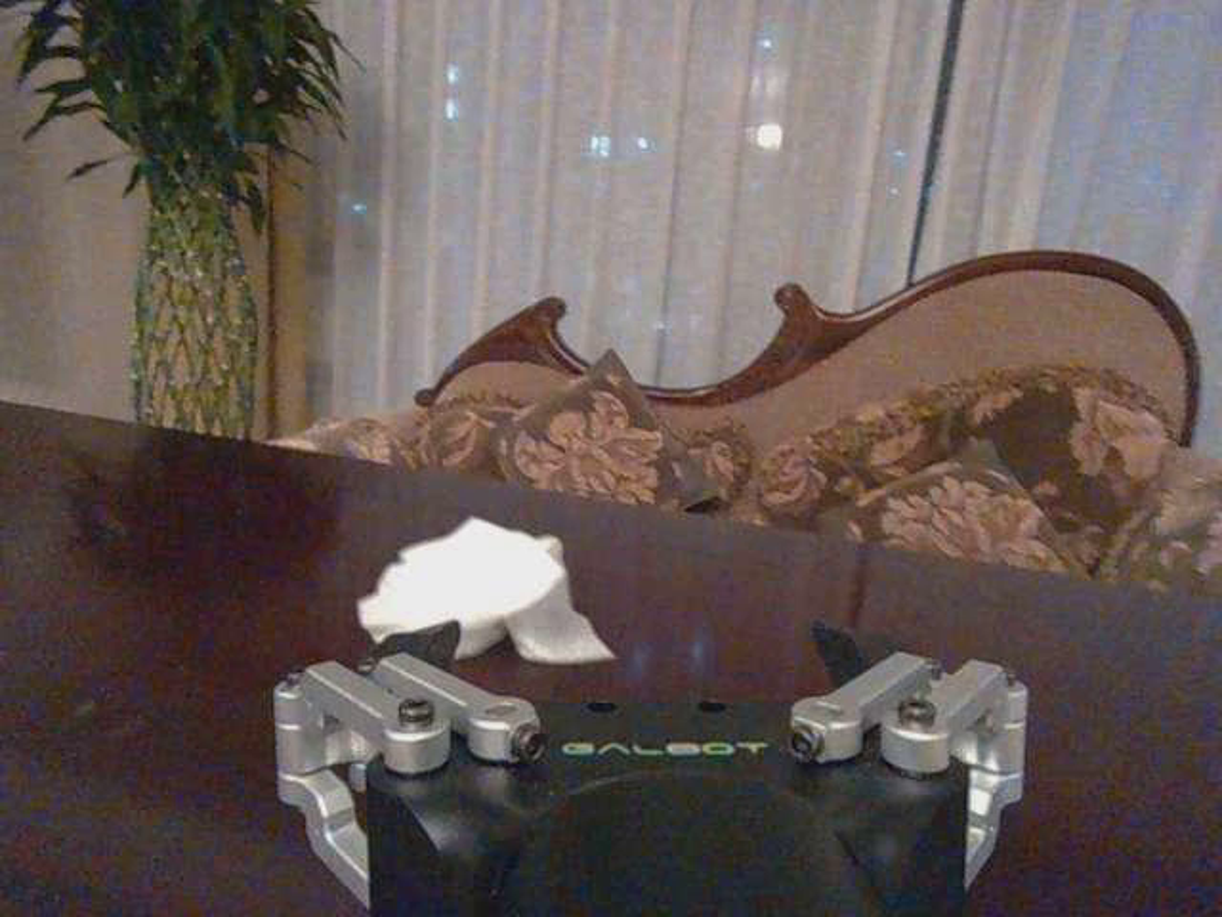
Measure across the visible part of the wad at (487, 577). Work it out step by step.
Physical size ≈ 5.1 cm
Endpoints: (483, 650), (491, 524)
Size in the image = √((491 − 483)² + (650 − 524)²) = 126 px
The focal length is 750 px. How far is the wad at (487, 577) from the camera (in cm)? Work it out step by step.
Depth = focal length × physical size / size in the image = 750 × 5.1 / 126 = 30.4 cm
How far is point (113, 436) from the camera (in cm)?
58.8
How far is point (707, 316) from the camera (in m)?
2.34
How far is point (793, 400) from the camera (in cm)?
169.0
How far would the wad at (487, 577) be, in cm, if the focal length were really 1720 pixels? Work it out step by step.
Depth = focal length × physical size / size in the image = 1720 × 5.1 / 126 = 69.6 cm
